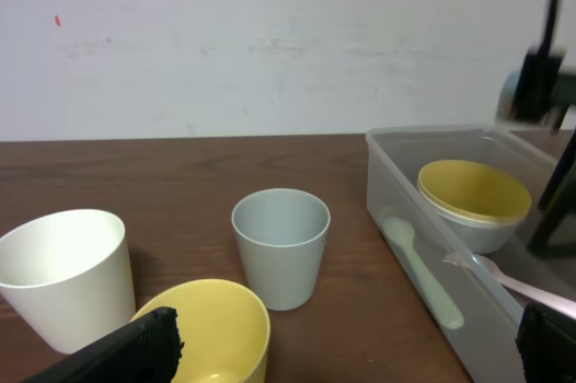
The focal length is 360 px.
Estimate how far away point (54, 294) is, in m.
0.214
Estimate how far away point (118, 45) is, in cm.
48.0
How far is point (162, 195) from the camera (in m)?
0.434
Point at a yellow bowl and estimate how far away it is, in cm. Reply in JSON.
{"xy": [476, 192], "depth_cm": 41.5}
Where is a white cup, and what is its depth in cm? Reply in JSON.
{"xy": [78, 246], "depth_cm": 27.3}
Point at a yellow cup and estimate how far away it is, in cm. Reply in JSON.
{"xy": [223, 326], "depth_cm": 23.3}
